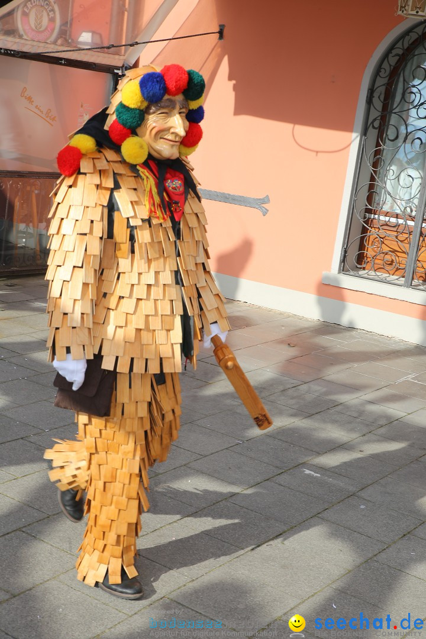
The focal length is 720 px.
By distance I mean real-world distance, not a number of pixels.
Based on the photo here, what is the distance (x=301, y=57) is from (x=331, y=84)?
1.62 feet

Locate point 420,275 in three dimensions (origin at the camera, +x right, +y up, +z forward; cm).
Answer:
(230, 49, 797)

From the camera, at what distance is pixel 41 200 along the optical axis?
8984 millimetres

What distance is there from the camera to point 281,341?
7328 mm

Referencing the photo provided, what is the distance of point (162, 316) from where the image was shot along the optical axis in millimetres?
3027

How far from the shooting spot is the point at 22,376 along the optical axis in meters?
5.57

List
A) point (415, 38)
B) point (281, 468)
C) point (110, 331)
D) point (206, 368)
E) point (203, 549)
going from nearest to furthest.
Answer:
point (110, 331) < point (203, 549) < point (281, 468) < point (206, 368) < point (415, 38)

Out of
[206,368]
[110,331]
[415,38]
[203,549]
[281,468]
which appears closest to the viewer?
[110,331]

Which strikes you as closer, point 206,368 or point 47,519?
point 47,519

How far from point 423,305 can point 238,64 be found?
11.9 ft

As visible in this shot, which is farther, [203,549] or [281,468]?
[281,468]

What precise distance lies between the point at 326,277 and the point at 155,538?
201 inches

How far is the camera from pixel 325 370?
6566 mm

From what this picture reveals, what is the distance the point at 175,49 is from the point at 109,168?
6713mm

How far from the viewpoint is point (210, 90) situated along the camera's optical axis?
8.89 meters

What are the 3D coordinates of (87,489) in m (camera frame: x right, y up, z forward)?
(-0.54, -0.74, 3.14)

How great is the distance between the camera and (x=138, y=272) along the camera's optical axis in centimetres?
296

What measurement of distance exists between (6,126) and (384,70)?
4.39m

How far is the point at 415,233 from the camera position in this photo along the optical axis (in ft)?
25.1

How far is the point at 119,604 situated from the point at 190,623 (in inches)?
12.5

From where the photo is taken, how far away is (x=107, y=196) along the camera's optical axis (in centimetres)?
294

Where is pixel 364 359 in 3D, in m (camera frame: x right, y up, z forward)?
(1.47, -0.39, 7.00)

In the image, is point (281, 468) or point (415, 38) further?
point (415, 38)
